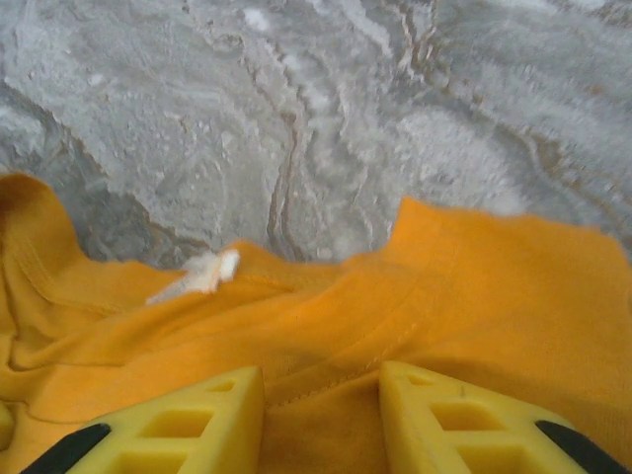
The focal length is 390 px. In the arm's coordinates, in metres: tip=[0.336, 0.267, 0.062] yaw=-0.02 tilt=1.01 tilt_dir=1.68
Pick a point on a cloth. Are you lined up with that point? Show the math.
Cloth: at (512, 306)
Going straight down, the gripper lands at: (326, 387)
Error right in the image: about 0.050 m
Error up in the image: about 0.017 m
Image right, in the arm's axes = (cos(yaw), sin(yaw)) = (cos(-0.02), sin(-0.02)) = (1.000, -0.020)
Image up, in the arm's axes = (-sin(yaw), cos(yaw)) = (0.020, 1.000)
Move = error right * image right + error up * image up = 0.050 * (1.000, -0.020) + 0.017 * (0.020, 1.000) = (0.050, 0.016) m
Goal = tip + move = (0.336, 0.267) + (0.050, 0.016) = (0.386, 0.283) m
Length of the move = sqrt(0.050^2 + 0.016^2) = 0.052 m
Lined up (within 0.02 m)? 0.052 >= 0.02, so no
